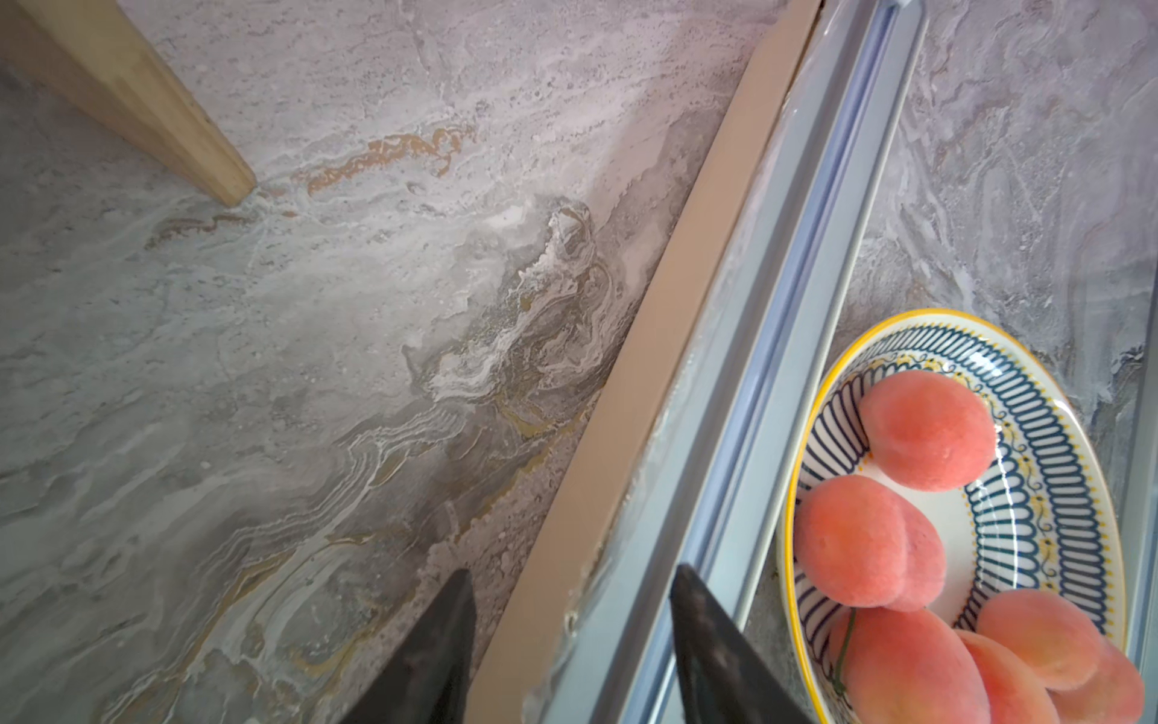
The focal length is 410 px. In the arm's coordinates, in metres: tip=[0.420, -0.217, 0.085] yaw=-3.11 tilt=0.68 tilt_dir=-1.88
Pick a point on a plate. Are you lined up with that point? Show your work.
Plate: pixel (1027, 529)
Going straight down, the gripper lands at: (528, 519)
Error right in the image ~ 0.275 m
Error up in the image ~ -0.019 m
Image right, in the arm's axes = (cos(yaw), sin(yaw)) = (cos(-3.11), sin(-3.11)) = (-1.000, -0.032)
Image up, in the arm's axes = (-sin(yaw), cos(yaw)) = (0.032, -1.000)
Move = error right * image right + error up * image up = 0.275 * (-1.000, -0.032) + (-0.019) * (0.032, -1.000) = (-0.276, 0.010) m
Goal = tip + move = (0.420, -0.217) + (-0.276, 0.010) = (0.144, -0.207) m
Length of the move = sqrt((-0.276)**2 + 0.010**2) = 0.276 m
Lined up (within 0.02 m)? 0.276 >= 0.02, so no
